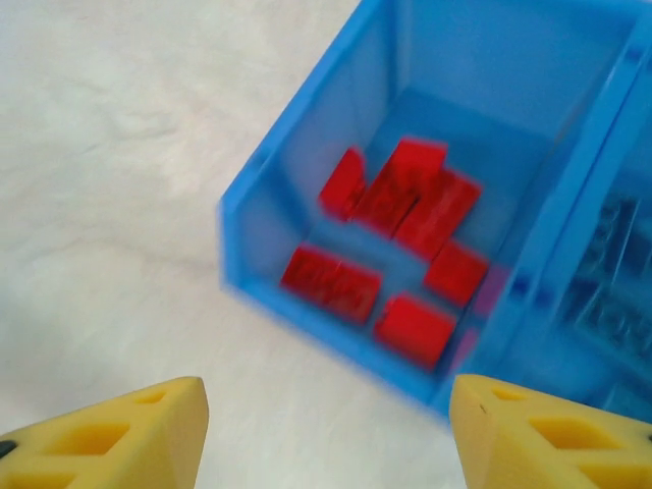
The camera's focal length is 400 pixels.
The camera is 11.4 inches above the work surface.
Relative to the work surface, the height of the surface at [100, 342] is 0.0 inches.
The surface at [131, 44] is 0.0 inches above the work surface.
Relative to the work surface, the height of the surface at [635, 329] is 1.0 inches.
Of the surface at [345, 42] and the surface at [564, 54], the surface at [345, 42] is higher.
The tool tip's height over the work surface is 7.6 inches.
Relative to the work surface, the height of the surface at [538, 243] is 4.5 inches.
